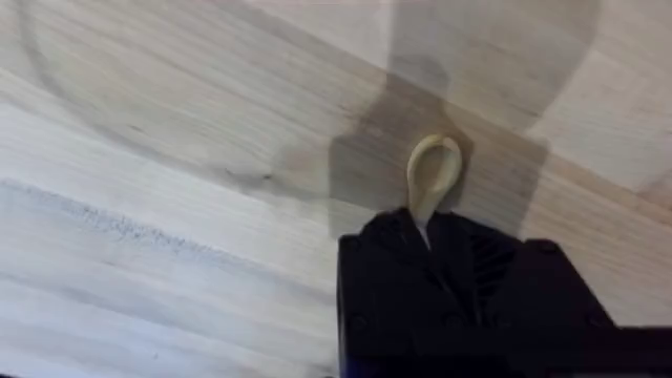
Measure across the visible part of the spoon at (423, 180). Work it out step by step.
True size: about 2.4 cm
Endpoints: (406, 171), (446, 193)
Size in the image = sqrt((446 - 406)^2 + (193 - 171)^2) = 46 px
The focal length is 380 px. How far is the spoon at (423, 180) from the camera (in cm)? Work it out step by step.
Distance = focal length * true size / size in the image = 380 * 2.4 / 46 = 19.8 cm
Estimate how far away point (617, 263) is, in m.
0.225
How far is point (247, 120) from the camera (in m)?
0.180
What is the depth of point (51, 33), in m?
0.161
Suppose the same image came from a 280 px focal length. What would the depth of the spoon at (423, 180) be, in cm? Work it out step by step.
Distance = focal length * true size / size in the image = 280 * 2.4 / 46 = 14.6 cm
